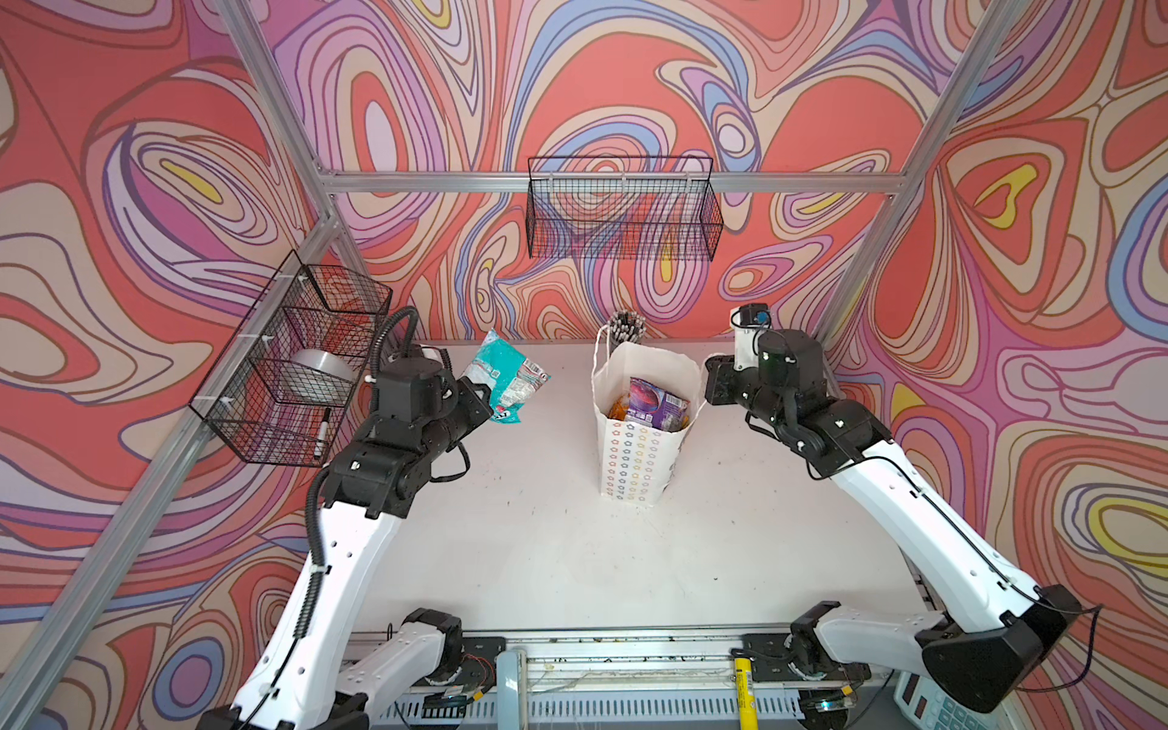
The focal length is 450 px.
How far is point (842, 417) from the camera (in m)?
0.496
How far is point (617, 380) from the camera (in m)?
0.915
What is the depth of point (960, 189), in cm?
81.9
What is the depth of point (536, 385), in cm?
74.0
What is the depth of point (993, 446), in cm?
73.4
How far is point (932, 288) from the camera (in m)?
0.869
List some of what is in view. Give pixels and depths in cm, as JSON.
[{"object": "pencil cup with pencils", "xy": [626, 326], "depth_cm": 101.2}]
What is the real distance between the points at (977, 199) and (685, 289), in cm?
58.1
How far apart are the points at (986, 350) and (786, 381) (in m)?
0.489
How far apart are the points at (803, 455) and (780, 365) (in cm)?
10.6
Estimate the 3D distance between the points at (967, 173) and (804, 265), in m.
0.355
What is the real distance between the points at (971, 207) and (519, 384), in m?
0.849
